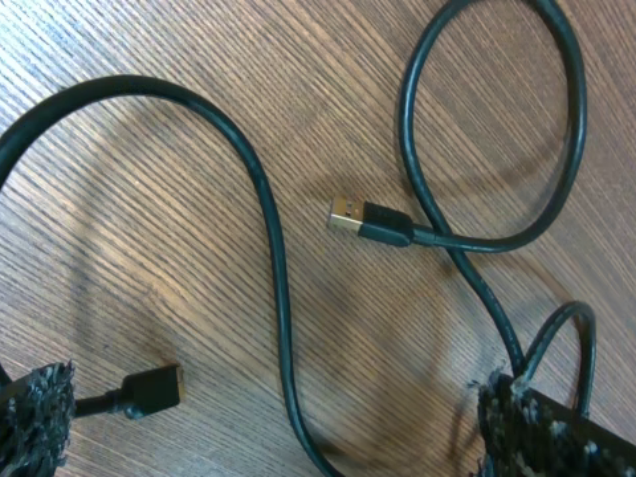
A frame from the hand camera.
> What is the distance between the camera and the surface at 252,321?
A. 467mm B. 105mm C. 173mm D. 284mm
C
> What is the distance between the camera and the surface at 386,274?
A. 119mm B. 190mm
B
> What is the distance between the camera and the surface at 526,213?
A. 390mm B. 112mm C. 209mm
C
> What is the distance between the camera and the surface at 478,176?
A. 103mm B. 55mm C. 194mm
C
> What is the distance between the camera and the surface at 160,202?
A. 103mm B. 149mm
B
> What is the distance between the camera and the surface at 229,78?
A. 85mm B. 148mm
B
